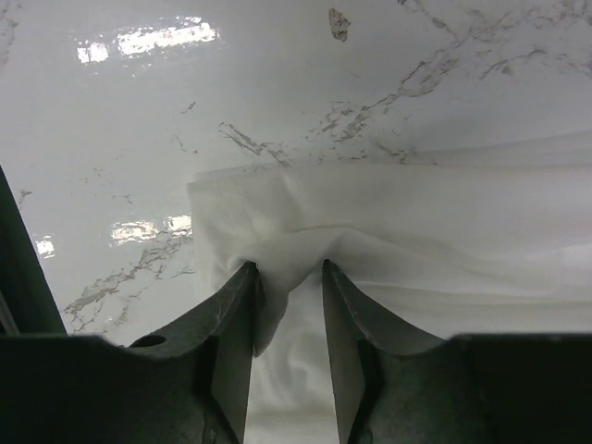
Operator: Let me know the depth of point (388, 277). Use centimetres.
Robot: 15.2
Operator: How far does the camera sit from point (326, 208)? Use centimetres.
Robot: 14.5
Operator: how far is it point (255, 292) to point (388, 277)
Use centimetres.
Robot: 5.7
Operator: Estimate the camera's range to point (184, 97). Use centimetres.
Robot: 13.6
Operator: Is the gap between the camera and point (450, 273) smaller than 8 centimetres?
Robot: no
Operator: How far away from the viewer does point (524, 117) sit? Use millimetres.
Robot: 140
